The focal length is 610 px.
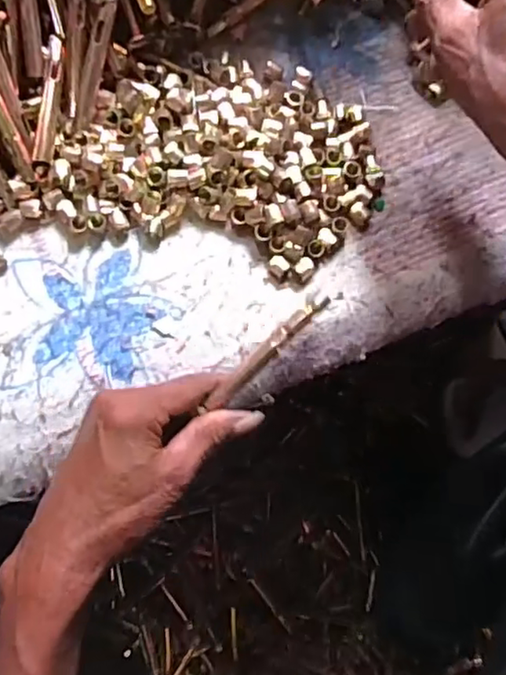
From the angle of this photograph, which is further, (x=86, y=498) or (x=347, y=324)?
(x=347, y=324)

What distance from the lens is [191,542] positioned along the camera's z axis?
0.723 metres

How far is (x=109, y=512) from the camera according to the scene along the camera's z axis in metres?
0.311

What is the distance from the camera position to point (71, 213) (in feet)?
1.347

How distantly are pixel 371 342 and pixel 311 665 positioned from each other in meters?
0.553

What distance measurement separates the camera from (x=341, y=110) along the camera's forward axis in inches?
17.45

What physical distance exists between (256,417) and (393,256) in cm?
15.1

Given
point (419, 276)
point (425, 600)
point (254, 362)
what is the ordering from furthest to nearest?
1. point (425, 600)
2. point (419, 276)
3. point (254, 362)

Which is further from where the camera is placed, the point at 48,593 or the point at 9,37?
the point at 9,37

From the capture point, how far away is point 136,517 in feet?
1.033

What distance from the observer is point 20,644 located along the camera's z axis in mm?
295

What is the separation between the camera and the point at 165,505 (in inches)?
12.75

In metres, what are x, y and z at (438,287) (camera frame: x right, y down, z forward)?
(0.125, -0.034, 0.414)

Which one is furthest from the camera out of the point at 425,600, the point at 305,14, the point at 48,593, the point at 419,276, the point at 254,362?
the point at 425,600

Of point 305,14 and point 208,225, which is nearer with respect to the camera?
point 208,225

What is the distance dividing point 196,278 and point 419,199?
16.8cm

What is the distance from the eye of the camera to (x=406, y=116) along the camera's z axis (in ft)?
1.491

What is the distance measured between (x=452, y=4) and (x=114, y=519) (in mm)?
326

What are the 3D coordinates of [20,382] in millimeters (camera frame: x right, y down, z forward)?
(-147, 28, 388)

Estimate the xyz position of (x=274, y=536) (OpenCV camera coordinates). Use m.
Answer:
(0.026, 0.248, 0.756)

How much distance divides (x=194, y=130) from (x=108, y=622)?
62.8 cm

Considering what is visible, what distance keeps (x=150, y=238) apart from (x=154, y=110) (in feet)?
0.289

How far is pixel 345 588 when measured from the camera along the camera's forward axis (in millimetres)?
795
